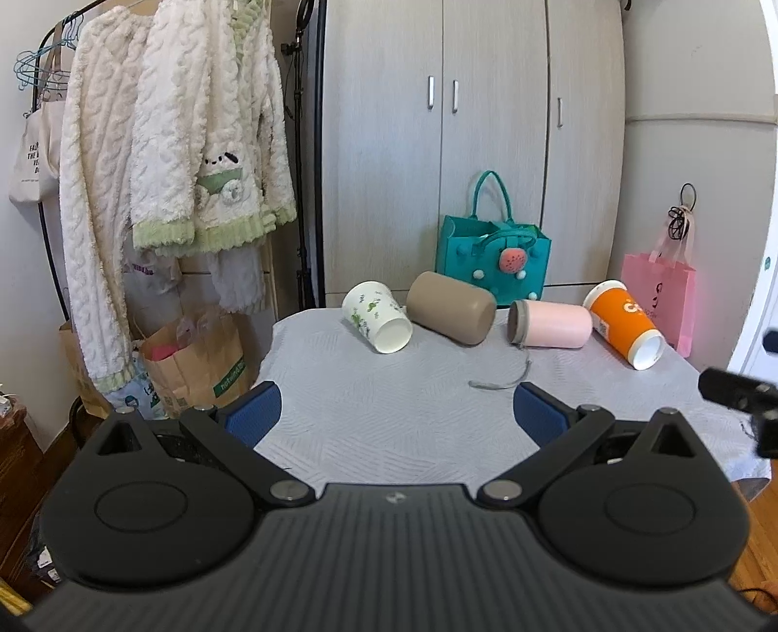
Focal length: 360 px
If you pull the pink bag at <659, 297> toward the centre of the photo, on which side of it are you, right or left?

left

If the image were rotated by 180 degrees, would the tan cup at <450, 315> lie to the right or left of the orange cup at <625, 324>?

right

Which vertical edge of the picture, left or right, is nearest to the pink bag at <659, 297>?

right

